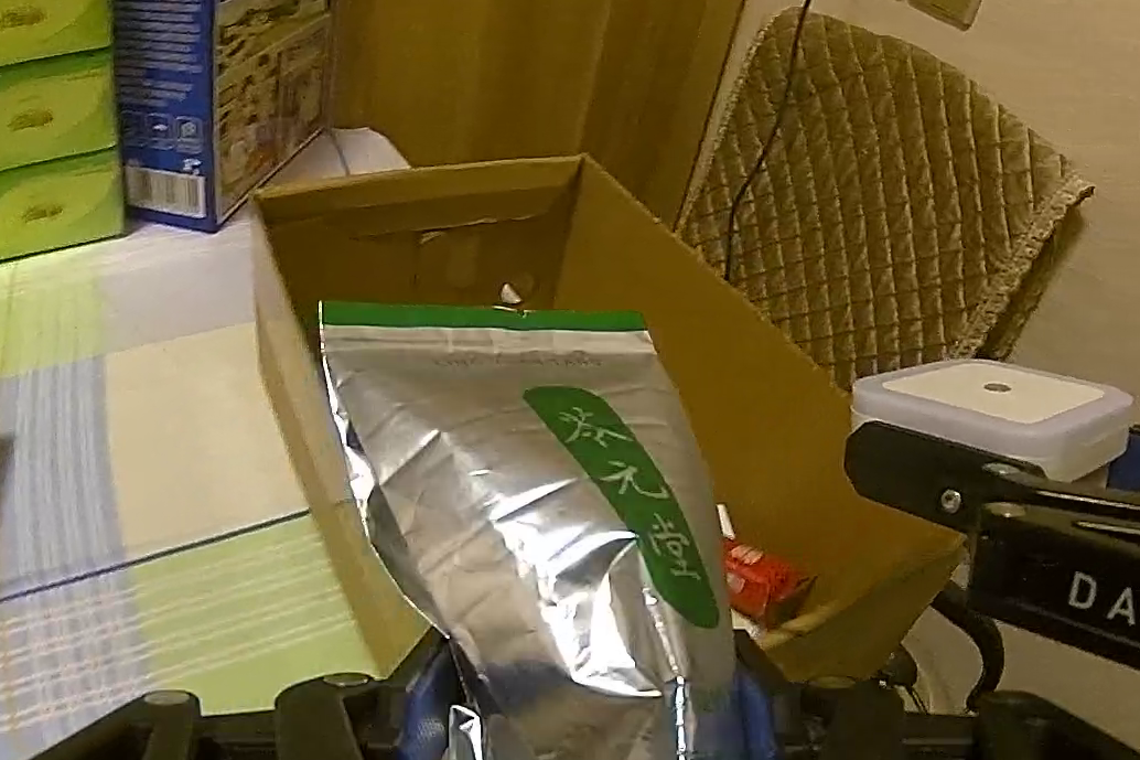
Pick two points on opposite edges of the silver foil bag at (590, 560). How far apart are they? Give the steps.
Real size ≈ 5.3 cm
Opposite edges: (412, 603), (718, 531)
Size in pixels = sqrt((718 - 412)^2 + (603 - 531)^2) = 314 px
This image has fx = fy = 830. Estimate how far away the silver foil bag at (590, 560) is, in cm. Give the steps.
Depth = focal length * real size / size in pixels = 830 * 5.3 / 314 = 14.0 cm
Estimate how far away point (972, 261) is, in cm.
69.0
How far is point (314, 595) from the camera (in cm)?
38.1
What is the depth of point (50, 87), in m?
0.434
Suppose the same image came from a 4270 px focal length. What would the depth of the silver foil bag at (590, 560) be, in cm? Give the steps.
Depth = focal length * real size / size in pixels = 4270 * 5.3 / 314 = 72.1 cm
